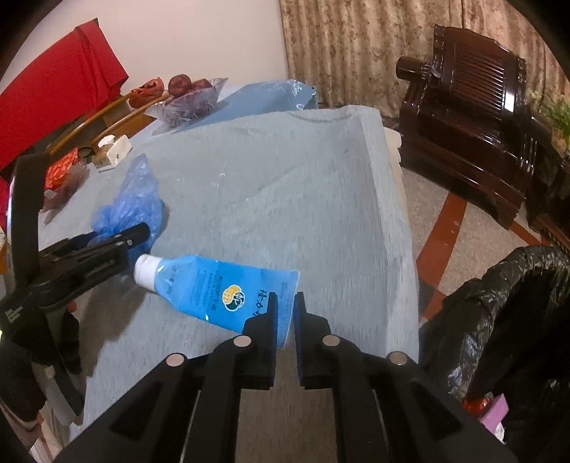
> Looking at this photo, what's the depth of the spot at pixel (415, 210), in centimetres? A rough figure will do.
84cm
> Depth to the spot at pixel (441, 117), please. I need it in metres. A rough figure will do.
0.72m
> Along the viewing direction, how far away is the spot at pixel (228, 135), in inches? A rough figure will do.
13in
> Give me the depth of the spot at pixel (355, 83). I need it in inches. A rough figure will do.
62in
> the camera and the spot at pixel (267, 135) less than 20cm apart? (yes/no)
No
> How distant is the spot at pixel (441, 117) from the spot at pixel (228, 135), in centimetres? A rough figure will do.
102cm
